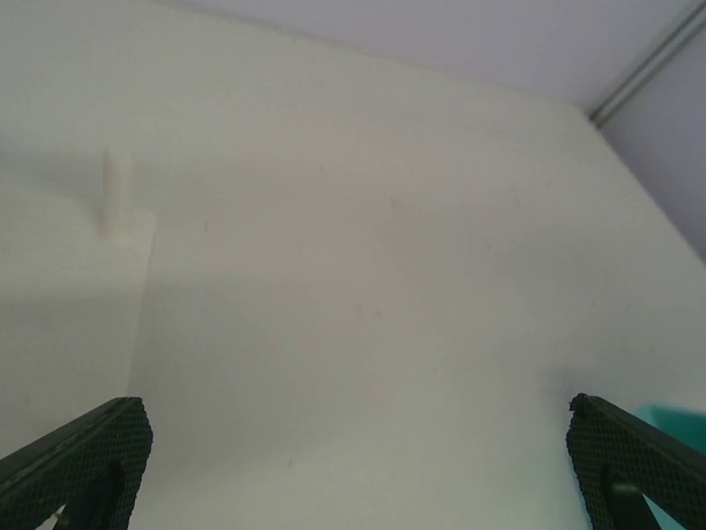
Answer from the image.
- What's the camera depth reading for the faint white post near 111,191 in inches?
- Its depth is about 10.0 in.
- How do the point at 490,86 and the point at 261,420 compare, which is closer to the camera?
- The point at 261,420, by the look of it.
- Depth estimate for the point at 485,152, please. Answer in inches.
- The depth is 19.9 in.
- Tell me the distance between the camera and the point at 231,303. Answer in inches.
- It's 10.5 in away.
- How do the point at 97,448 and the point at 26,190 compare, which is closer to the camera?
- It's the point at 97,448.
